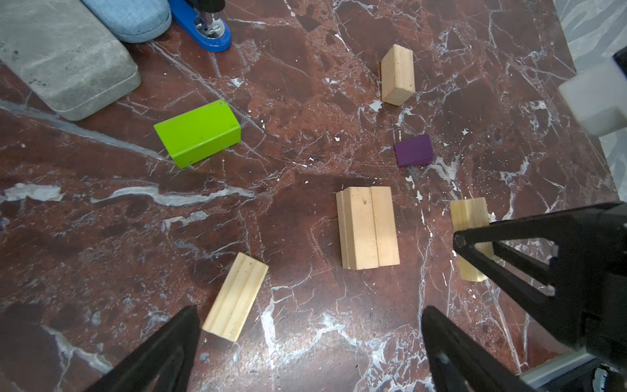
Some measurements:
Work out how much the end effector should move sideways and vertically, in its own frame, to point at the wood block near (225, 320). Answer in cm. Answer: left 6.9 centimeters / down 7.7 centimeters
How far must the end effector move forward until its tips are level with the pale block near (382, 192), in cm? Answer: 14.6 centimeters
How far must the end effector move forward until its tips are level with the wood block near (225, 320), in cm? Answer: 5.6 centimeters
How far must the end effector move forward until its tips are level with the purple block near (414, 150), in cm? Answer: 20.6 centimeters
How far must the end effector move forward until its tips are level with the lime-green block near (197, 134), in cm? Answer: 12.6 centimeters
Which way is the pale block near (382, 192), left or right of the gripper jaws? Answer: right
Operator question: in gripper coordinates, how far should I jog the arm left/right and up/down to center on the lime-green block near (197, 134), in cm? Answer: left 9.4 centimeters / up 4.8 centimeters
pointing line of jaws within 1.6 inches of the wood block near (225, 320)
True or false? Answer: false
